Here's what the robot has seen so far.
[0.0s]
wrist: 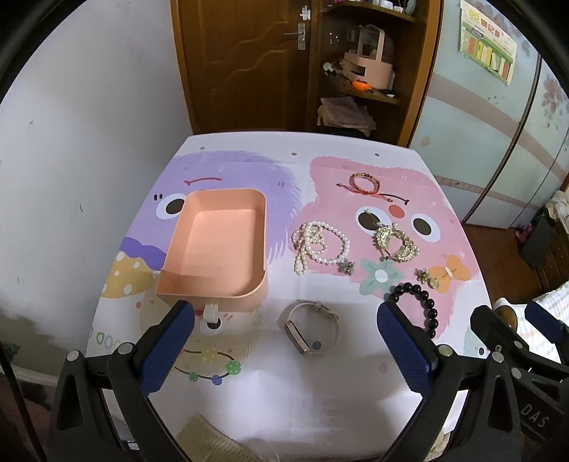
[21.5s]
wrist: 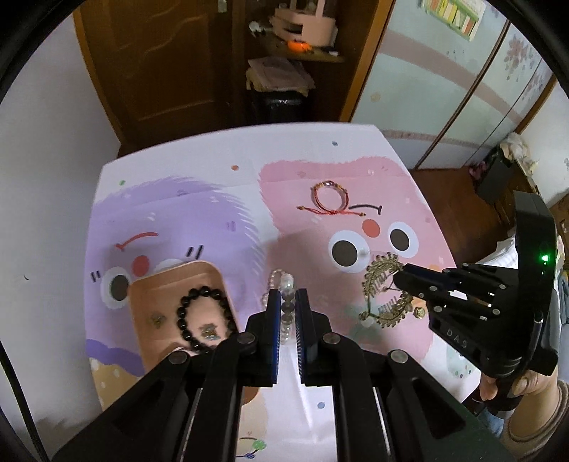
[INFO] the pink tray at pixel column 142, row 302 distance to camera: 0.243 meters
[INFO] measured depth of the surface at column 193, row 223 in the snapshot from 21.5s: 0.312 meters
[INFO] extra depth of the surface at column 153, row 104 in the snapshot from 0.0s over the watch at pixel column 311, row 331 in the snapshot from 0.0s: 0.623 meters
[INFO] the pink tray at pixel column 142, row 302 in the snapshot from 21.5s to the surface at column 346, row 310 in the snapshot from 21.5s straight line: 0.278 meters
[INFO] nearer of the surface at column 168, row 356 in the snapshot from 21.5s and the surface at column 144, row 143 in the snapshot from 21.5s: the surface at column 168, row 356 in the snapshot from 21.5s
